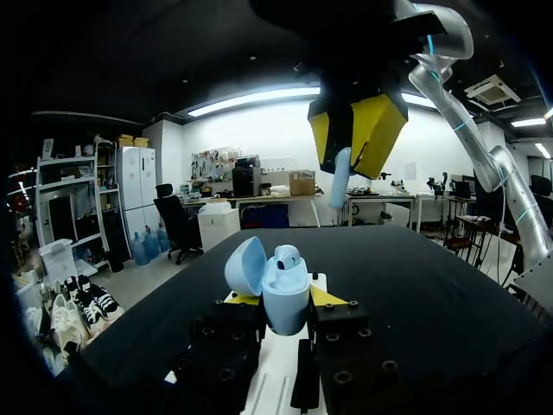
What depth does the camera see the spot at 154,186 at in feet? 9.0
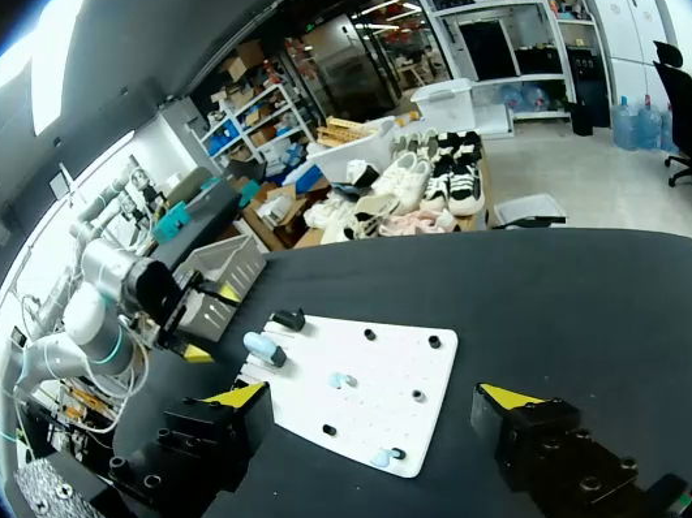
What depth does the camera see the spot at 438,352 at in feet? 0.8
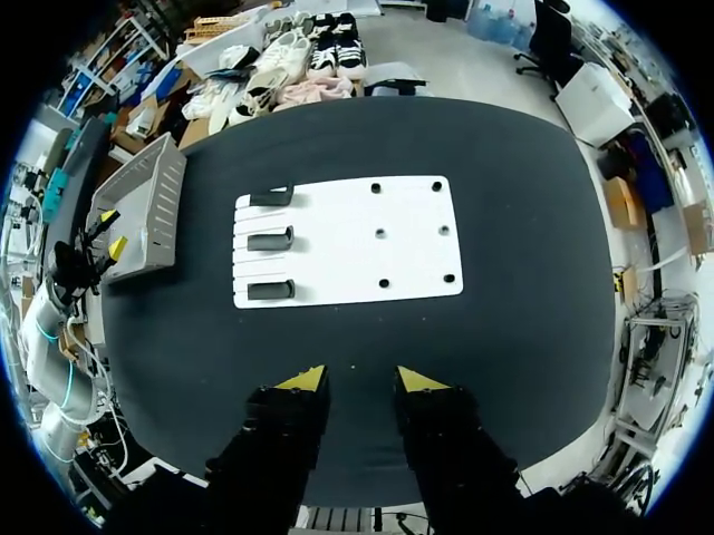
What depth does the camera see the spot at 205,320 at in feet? 1.0
